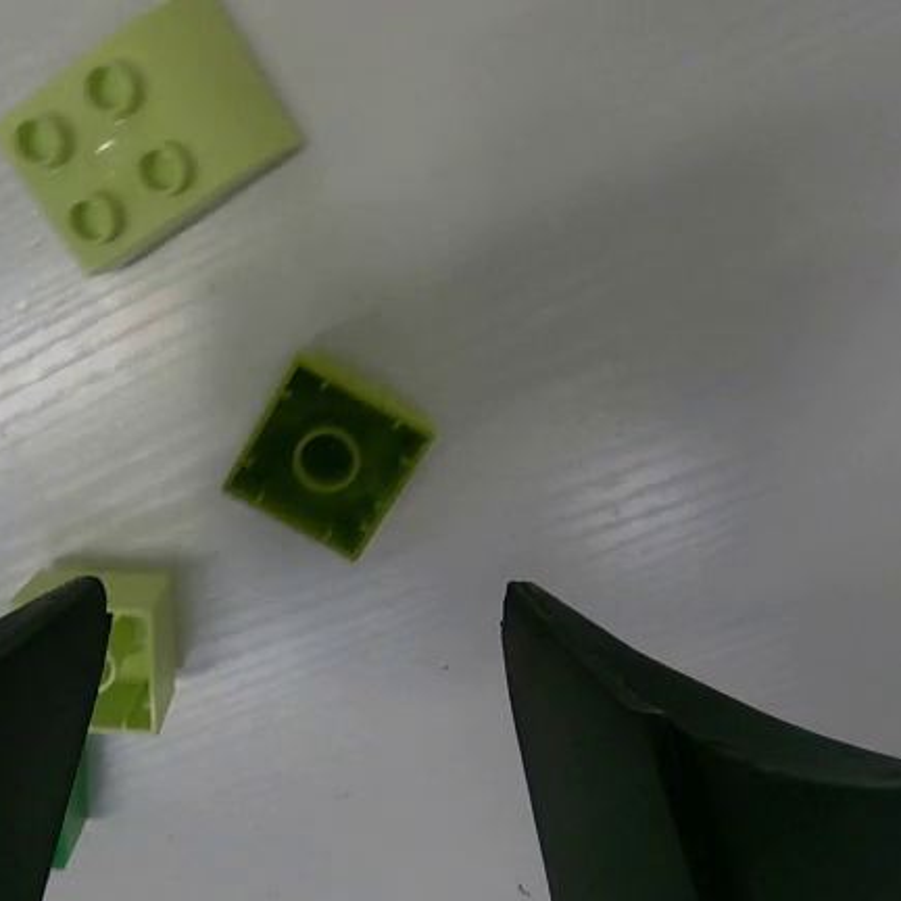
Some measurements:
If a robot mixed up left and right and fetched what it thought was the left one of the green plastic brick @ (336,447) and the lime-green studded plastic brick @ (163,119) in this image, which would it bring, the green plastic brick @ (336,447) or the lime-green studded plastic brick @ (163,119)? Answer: The green plastic brick
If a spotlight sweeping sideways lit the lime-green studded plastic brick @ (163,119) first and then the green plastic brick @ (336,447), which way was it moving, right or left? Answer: Right
